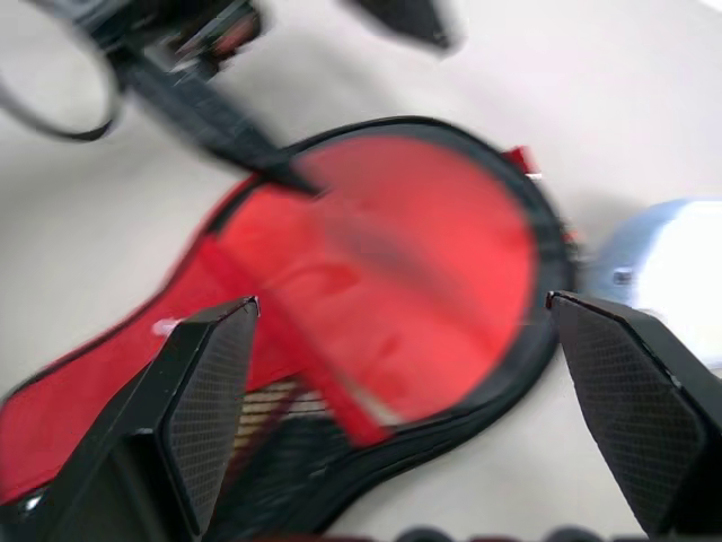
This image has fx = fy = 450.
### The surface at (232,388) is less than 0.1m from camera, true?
yes

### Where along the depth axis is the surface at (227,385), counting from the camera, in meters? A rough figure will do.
Roughly 0.08m from the viewpoint.

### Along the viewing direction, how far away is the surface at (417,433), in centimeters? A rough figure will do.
Maybe 19cm.

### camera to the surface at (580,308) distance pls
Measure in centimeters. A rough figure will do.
Roughly 9cm from the viewpoint.

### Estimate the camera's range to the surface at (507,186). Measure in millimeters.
The depth is 251mm.

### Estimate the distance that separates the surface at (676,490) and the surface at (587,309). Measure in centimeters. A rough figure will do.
Roughly 3cm.

